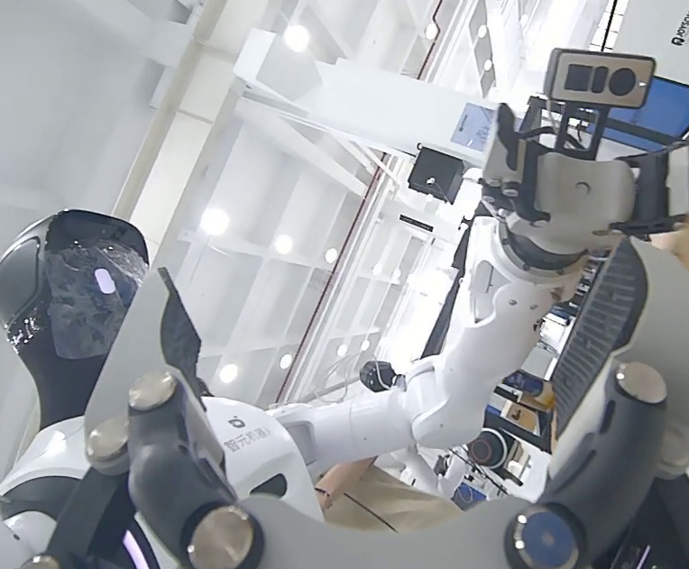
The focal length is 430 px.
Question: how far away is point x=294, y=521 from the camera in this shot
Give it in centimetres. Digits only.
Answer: 6.8

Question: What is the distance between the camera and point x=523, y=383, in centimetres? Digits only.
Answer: 107.5

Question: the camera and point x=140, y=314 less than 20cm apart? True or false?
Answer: True.

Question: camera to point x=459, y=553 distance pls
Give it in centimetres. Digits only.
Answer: 6.1

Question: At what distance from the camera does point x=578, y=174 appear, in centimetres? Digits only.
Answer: 24.1

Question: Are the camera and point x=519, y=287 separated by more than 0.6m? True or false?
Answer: False.

